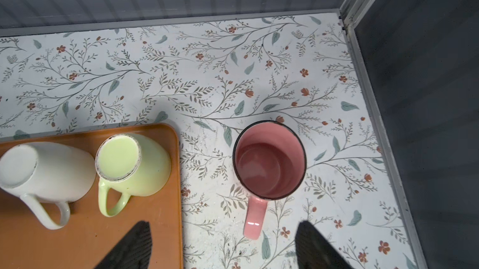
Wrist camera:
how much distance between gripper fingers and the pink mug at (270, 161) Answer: I'd put it at 27.0 centimetres.
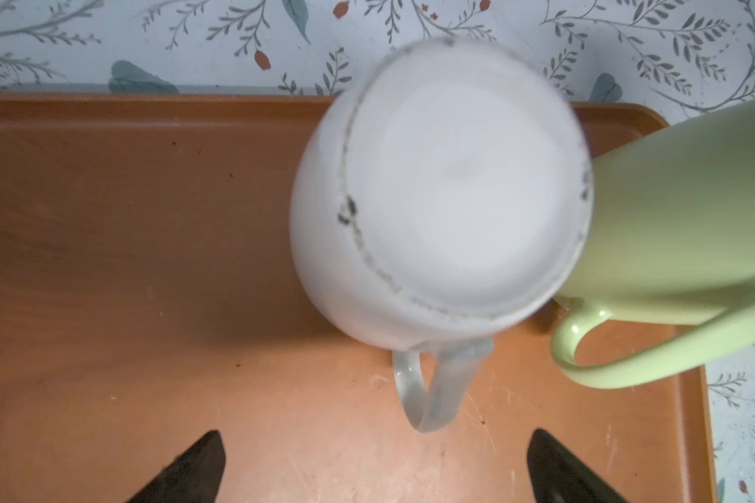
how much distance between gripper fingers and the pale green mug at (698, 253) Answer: I'd put it at 12.0 centimetres.
